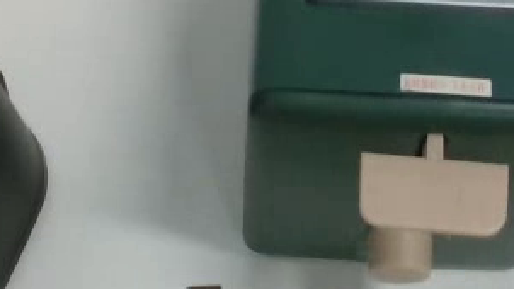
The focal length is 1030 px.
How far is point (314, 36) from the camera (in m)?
0.344
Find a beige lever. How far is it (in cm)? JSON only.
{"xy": [416, 199], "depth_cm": 33.2}
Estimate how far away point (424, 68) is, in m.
0.339
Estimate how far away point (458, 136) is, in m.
0.344
